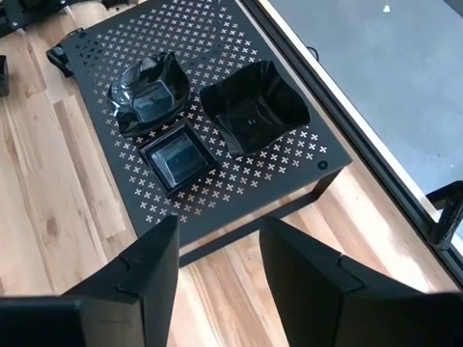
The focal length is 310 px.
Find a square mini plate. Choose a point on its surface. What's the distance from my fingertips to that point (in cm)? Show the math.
Where the fingertips would meet: at (224, 227), depth: about 10.9 cm
Square mini plate: at (178, 158), depth: about 32.8 cm
Ahead = object depth - fingertip depth = 32.8 - 10.9 = 21.9 cm
Right of the fingertips: about -2.7 cm
Down from the fingertips: about -3.5 cm
Total distance = sqrt(ahead^2 + right^2 + down^2) = sqrt(21.9^2 + (-2.7)^2 + (-3.5)^2) = 22.3 cm
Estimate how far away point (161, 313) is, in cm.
7.6
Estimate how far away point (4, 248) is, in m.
0.493
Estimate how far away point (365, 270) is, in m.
0.066
